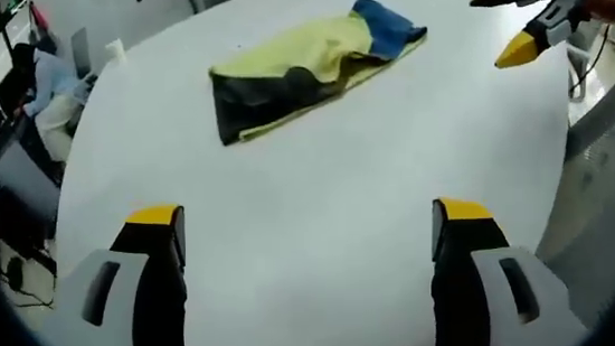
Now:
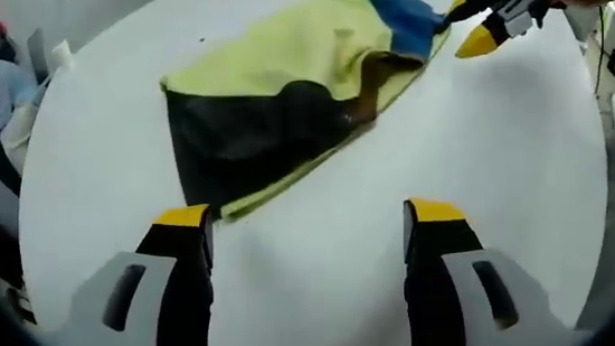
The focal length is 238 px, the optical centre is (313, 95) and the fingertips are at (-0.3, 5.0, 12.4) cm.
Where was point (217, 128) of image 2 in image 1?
[245, 93]
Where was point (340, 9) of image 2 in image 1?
[338, 26]
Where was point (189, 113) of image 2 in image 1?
[227, 87]
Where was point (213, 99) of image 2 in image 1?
[244, 79]
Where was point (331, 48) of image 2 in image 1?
[322, 51]
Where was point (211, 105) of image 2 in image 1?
[242, 82]
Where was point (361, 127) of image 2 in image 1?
[333, 96]
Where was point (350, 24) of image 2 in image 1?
[340, 36]
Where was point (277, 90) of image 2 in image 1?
[283, 73]
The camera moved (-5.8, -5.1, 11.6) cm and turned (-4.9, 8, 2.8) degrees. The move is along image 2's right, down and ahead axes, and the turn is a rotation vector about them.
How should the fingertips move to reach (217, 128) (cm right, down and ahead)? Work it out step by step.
Same point in image 1: (245, 93)
Lens distortion: small
Without the rotation = (245, 93) rotated by (4.9, -8, -2.8) degrees = (206, 76)
Parallax in y = 76 - 128 = -52 px
Pixels from centre = 76 - 95 = -19 px
Depth = (focal length * move down - pixels from centre * move ahead) / parallax = (238 * (-5.1) - (-19) * 11.6) / (-52) = (-1213.8 - (-220.4)) / (-52) = -993.4 / (-52) = 19.1 cm
Right of the camera ~ -8.2 cm
Down from the camera ~ 2.8 cm
Offset = (right, down, depth) - fingertips = (-8.2, 2.8, 19.1) - (-0.3, 5.0, 12.4) = (-7.9, -2.2, 6.7) cm
Between the fingers? no
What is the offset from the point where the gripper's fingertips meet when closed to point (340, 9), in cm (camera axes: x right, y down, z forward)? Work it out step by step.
Same point in image 1: (338, 26)
Lens distortion: small
Without the rotation = (338, 26) rotated by (4.9, -8, -2.8) degrees = (301, 3)
Parallax in x = 301 - 340 = -39 px
Pixels from centre = 301 - 313 = -12 px
Depth = (focal length * move right - pixels from centre * move ahead) / parallax = (238 * (-5.8) - (-12) * 11.6) / (-39) = (-1380.4 - (-139.2)) / (-39) = -1241.2 / (-39) = 31.8 cm
Right of the camera ~ 3.8 cm
Down from the camera ~ -12.1 cm
Offset = (right, down, depth) - fingertips = (3.8, -12.1, 31.8) - (-0.3, 5.0, 12.4) = (4.1, -17.1, 19.4) cm
Between the fingers? no
